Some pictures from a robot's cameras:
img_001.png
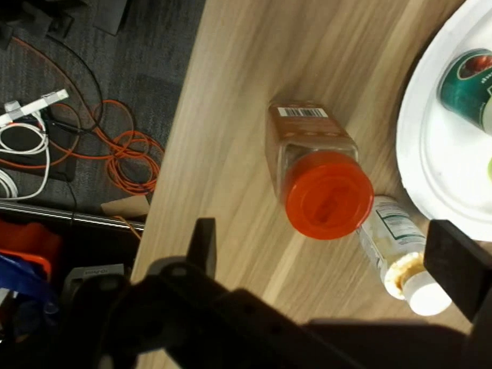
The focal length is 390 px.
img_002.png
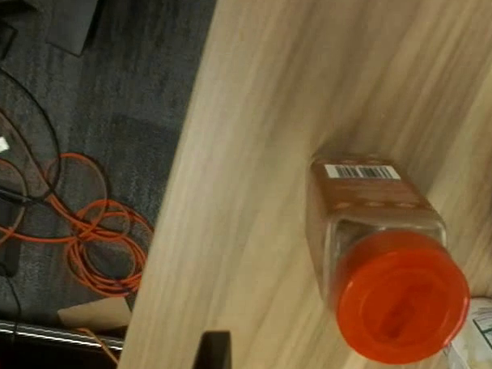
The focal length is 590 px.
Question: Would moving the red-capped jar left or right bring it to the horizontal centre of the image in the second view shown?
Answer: Left

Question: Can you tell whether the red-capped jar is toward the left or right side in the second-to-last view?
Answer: Right

